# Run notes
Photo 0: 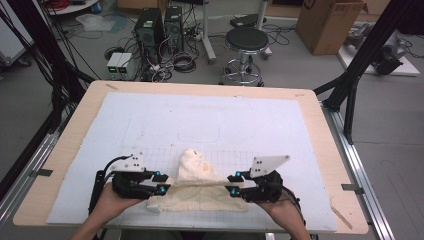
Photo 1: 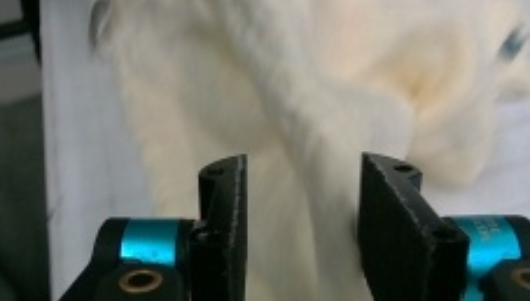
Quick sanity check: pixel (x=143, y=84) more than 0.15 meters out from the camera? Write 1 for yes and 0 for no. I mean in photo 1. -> 1
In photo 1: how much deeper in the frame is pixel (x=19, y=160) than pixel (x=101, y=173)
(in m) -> 0.102 meters
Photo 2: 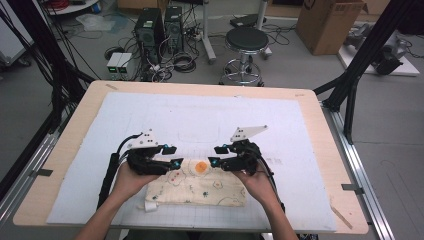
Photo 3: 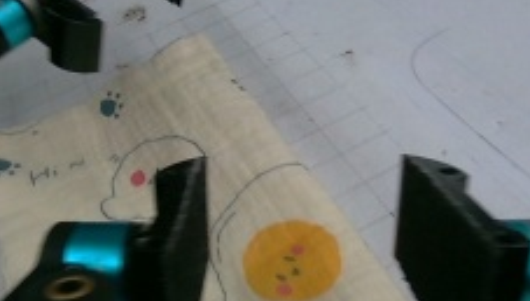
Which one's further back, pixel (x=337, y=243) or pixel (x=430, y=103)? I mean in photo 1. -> Pixel (x=430, y=103)
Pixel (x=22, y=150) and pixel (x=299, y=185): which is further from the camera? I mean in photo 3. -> Pixel (x=22, y=150)
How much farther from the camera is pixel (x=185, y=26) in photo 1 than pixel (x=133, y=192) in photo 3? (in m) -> 0.036 meters
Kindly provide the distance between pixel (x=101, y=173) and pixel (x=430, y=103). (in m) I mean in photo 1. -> 0.142 meters
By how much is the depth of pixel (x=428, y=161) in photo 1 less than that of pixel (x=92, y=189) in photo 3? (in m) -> 0.050 meters
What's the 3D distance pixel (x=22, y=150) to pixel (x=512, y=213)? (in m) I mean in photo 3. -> 0.245 meters
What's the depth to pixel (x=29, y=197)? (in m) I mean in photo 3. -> 0.253 meters
